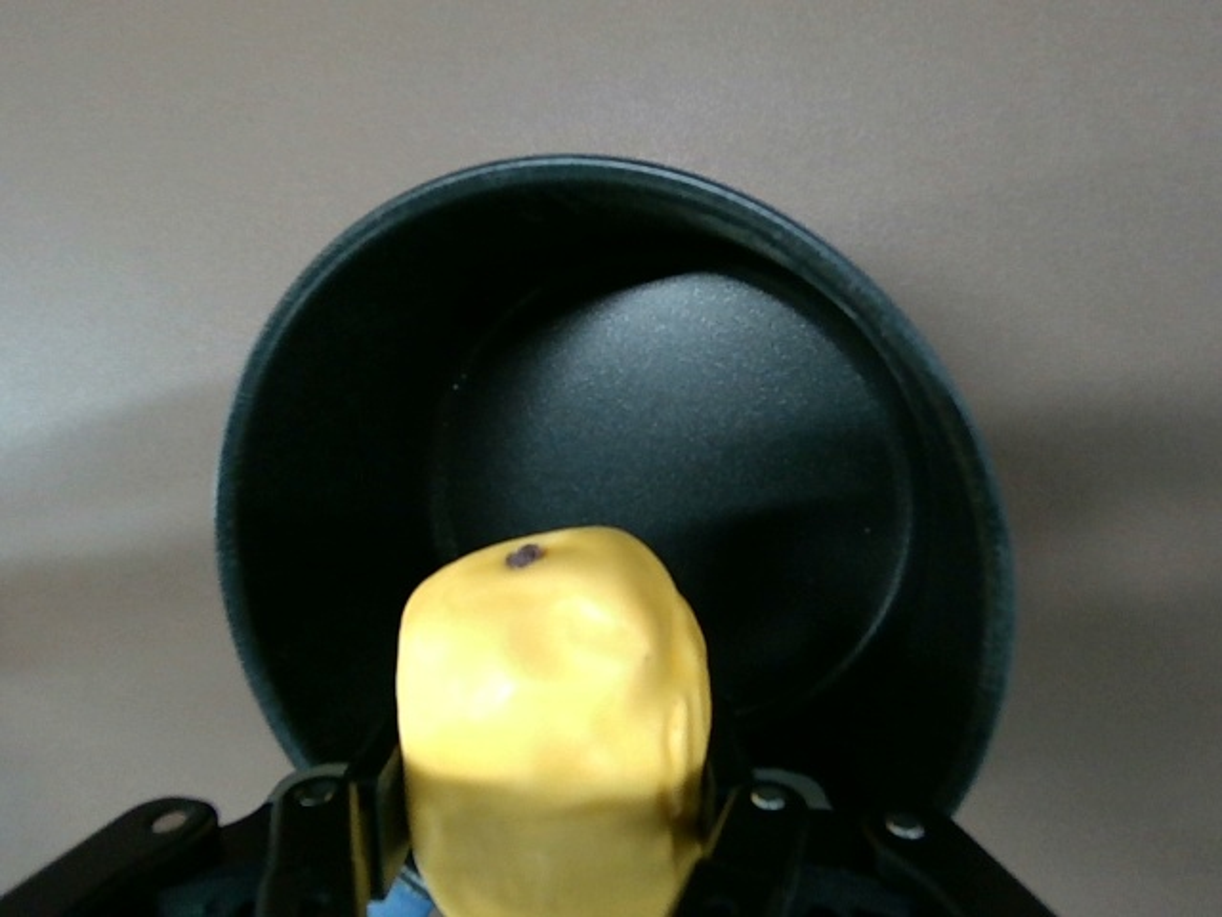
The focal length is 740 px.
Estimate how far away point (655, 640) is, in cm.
12.1
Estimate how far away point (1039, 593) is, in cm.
20.4
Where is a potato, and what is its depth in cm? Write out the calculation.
Location: (550, 726)
Endpoints: (398, 722), (711, 722)
Size in the image = 711 - 398 = 313 px
Real size ≈ 5.4 cm
Distance = focal length × real size / size in the image = 740 × 5.4 / 313 = 12.8 cm
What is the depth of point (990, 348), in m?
0.198
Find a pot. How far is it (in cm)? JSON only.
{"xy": [631, 430], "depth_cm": 22.7}
